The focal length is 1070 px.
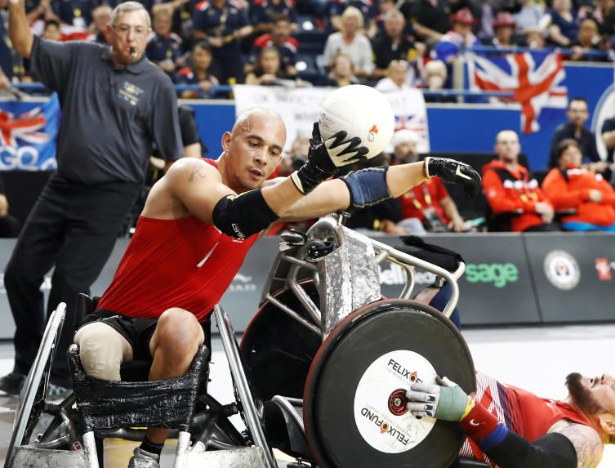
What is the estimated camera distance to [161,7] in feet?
46.8

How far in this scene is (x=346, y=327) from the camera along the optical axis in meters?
4.22

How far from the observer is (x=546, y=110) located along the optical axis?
15.5m

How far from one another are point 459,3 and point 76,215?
11.8 metres

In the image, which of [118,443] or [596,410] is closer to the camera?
[596,410]

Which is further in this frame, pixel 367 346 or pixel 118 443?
pixel 118 443

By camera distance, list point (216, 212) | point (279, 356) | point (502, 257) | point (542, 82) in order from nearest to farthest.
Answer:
point (216, 212) → point (279, 356) → point (502, 257) → point (542, 82)

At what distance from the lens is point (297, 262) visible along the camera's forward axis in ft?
15.6

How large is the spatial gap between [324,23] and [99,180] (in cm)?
1093

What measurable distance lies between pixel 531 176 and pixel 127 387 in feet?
32.6

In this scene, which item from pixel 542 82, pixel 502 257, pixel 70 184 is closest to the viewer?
pixel 70 184

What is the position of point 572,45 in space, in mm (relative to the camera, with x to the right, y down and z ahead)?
(4309, -3062, 17408)

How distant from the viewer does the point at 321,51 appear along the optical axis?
1675cm

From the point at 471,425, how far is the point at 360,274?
764mm

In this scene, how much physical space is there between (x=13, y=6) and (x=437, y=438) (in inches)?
150

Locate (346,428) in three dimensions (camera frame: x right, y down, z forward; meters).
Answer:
(0.15, 0.76, 4.19)

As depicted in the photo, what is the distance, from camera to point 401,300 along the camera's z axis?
4372 mm

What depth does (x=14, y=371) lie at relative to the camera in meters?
6.82

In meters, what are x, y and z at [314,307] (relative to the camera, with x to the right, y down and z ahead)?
(0.03, 0.32, 4.73)

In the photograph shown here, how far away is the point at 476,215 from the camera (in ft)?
44.4

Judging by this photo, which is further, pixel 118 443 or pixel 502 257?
pixel 502 257

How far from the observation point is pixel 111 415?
410cm

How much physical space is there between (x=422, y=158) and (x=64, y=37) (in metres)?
4.76
